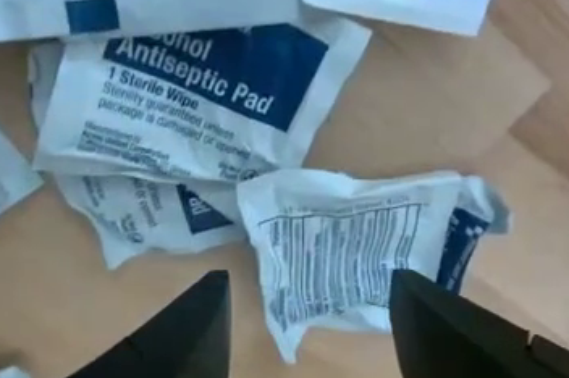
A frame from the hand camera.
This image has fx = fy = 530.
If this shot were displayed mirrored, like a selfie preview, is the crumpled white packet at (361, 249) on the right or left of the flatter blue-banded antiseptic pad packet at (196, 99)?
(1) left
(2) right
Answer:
(1) left
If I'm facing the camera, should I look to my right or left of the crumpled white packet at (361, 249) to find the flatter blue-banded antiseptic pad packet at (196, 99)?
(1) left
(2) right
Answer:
(2) right
